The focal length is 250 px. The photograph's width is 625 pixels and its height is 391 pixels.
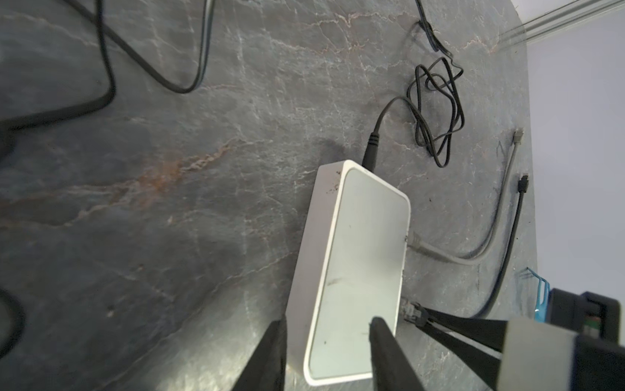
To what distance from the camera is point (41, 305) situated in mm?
81

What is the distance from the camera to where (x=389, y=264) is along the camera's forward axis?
0.502 feet

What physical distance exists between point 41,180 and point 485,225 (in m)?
0.398

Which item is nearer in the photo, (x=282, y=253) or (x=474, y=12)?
(x=282, y=253)

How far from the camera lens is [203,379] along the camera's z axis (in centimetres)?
10.8

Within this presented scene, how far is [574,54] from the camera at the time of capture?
52.7 centimetres

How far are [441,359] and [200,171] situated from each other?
10.34 inches

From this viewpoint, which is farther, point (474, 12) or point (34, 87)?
point (474, 12)

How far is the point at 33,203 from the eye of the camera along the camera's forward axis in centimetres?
8.0

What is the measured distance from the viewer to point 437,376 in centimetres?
22.9

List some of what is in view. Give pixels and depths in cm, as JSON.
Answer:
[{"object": "black power lead", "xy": [371, 146], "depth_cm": 15.7}]

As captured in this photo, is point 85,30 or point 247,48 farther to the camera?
point 247,48

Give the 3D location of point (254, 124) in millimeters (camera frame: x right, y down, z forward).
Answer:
(-28, -33, 126)

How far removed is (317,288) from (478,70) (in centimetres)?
36.4

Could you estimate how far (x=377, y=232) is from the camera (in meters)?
0.147

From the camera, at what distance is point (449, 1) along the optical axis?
27.8 cm

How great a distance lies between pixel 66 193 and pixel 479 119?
396mm

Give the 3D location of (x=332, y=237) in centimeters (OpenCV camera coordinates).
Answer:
(1.0, 2.0, 12.5)
